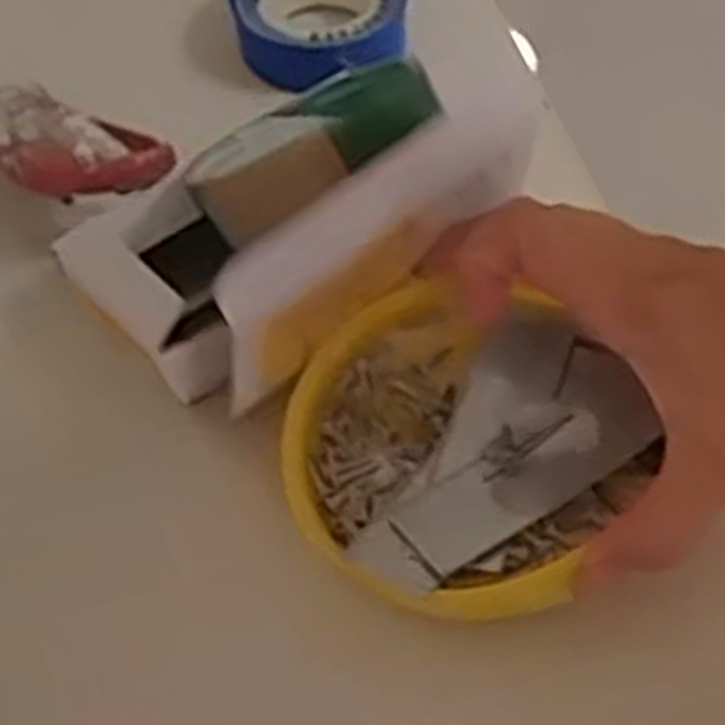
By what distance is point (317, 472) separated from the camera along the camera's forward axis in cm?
40.3

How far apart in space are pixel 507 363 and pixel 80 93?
0.387m

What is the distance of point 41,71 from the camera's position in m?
0.698

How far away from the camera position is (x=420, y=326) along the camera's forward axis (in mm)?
424

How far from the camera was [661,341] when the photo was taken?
0.339 m

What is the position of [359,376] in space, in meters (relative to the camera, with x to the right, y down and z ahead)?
(0.000, 0.004, 0.419)

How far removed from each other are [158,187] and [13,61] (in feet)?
0.917

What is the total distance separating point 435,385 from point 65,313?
141 mm

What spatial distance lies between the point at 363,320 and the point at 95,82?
1.171ft

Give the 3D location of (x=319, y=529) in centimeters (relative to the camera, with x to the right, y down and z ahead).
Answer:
(-1.2, 5.0, 38.9)

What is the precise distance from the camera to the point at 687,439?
0.340 m

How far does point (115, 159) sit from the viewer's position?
44.1cm

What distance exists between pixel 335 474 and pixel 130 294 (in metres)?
0.082

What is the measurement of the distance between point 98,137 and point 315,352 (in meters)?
0.108

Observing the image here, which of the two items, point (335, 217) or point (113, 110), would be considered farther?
point (113, 110)

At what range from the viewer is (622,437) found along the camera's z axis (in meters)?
0.411

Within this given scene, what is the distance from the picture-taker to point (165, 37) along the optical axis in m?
0.703

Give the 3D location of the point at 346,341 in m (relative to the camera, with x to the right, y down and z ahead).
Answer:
(-0.004, -0.007, 0.409)

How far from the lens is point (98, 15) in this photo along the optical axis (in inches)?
26.83
